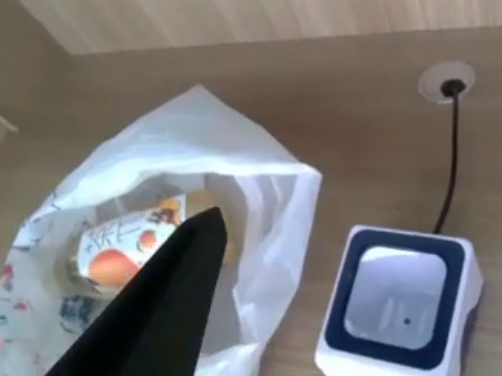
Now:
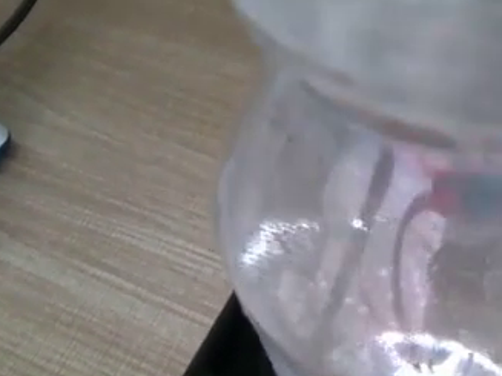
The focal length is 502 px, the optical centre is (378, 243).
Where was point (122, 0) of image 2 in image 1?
[484, 174]
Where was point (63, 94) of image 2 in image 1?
[488, 242]
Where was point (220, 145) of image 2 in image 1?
out of view
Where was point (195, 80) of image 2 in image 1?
out of view
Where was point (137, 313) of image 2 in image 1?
out of view
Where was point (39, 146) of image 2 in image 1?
[493, 278]
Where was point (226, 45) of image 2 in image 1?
out of view
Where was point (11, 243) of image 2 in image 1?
out of view
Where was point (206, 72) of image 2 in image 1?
out of view
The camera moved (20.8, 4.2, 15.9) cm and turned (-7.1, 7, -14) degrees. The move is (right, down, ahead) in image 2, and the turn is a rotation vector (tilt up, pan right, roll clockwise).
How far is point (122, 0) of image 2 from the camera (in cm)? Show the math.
Match in image 1: (484, 174)
Lens distortion: small
Corrected for the turn = (484, 174) rotated by (7.1, -7, 14) degrees = (444, 132)
Shift in x = 444 − 122 = 322 px
Pixels from centre = 444 − 378 = 66 px
Depth = (focal length × move right − pixels from centre × move ahead) / shift = (502 × 20.8 − 66 × 15.9) / 322 = (10441.6 − 1049.4) / 322 = 9392.2 / 322 = 29.2 cm
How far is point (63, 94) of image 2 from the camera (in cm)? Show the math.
Match in image 1: (488, 242)
Lens distortion: small
Corrected for the turn = (488, 242) rotated by (7.1, -7, 14) degrees = (431, 200)
Shift in x = 431 − 63 = 368 px
Pixels from centre = 431 − 378 = 53 px
Depth = (focal length × move right − pixels from centre × move ahead) / shift = (502 × 20.8 − 53 × 15.9) / 368 = (10441.6 − 842.7) / 368 = 9598.9 / 368 = 26.1 cm
